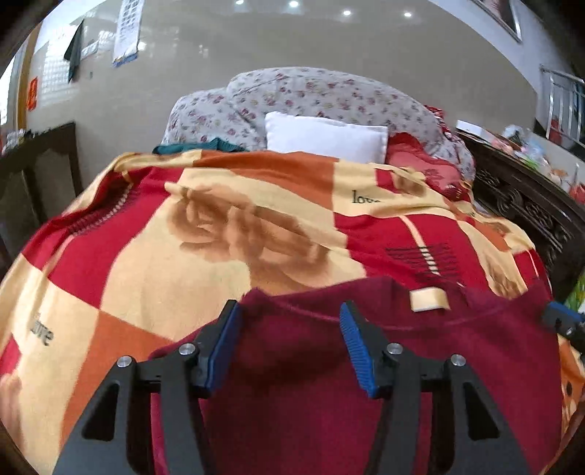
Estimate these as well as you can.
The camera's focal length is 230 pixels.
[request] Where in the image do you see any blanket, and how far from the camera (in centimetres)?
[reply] (x=183, y=256), 19.0 cm
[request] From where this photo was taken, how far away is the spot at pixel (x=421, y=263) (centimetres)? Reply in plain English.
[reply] Estimated at 27.1 cm.
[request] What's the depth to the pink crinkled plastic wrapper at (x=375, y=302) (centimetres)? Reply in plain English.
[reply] I can't spot any pink crinkled plastic wrapper.
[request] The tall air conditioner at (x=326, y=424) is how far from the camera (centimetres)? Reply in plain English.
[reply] I can't see the tall air conditioner here.
